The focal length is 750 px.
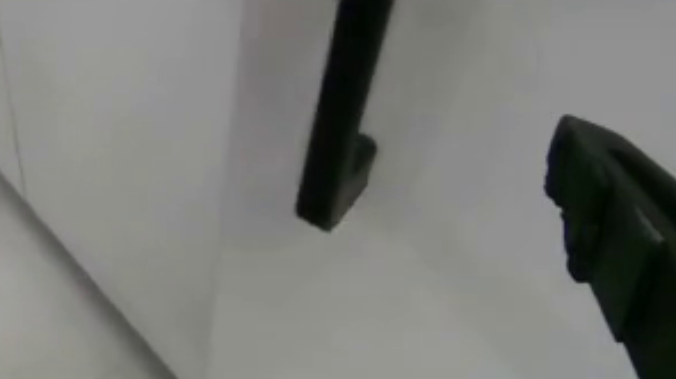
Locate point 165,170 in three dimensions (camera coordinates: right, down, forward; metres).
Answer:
(-0.116, -0.013, 0.486)

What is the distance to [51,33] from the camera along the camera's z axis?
1.720 ft

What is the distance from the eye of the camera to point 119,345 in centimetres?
78.2

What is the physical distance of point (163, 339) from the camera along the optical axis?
0.64 metres

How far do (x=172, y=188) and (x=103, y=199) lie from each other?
0.13m

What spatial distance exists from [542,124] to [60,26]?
1.230 ft

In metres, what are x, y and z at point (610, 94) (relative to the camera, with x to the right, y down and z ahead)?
(0.082, -0.030, 0.245)

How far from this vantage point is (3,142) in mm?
740

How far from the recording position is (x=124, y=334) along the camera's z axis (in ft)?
2.59

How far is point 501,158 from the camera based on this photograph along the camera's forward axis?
284mm

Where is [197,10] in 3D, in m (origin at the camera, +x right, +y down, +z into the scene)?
(-0.074, -0.093, 0.379)

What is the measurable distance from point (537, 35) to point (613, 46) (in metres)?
0.02

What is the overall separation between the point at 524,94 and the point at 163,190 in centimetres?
30.2

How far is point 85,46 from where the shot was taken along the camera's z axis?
493mm

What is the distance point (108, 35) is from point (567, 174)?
39.7 centimetres

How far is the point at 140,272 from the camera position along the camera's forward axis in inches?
23.91

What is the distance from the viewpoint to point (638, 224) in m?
0.10
